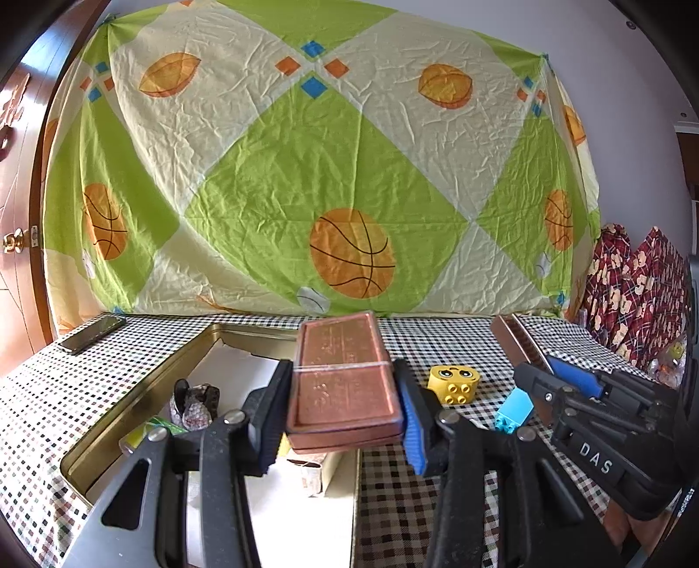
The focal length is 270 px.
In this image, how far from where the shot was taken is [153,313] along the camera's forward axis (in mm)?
439

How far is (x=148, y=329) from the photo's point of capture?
402 millimetres

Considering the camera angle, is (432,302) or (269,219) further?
(432,302)

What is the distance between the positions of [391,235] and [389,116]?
9.04 inches

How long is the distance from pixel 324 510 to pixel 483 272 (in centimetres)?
52.2

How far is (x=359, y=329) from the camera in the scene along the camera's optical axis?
132 millimetres

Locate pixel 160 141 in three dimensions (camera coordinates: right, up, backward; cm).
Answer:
(-33.3, 28.9, -34.4)

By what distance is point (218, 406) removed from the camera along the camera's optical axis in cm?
23.6

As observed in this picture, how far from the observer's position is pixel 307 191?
42.0 cm

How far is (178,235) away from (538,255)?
791mm

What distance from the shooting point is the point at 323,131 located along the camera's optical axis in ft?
1.291

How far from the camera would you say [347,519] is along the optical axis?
0.135 metres

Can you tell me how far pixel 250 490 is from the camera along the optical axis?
0.494 feet

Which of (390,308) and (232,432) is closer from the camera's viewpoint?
(232,432)

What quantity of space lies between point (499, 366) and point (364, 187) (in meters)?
0.368

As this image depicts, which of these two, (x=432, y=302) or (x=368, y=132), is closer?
(x=368, y=132)

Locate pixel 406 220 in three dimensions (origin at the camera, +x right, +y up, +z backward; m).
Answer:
(0.116, 0.141, -0.458)
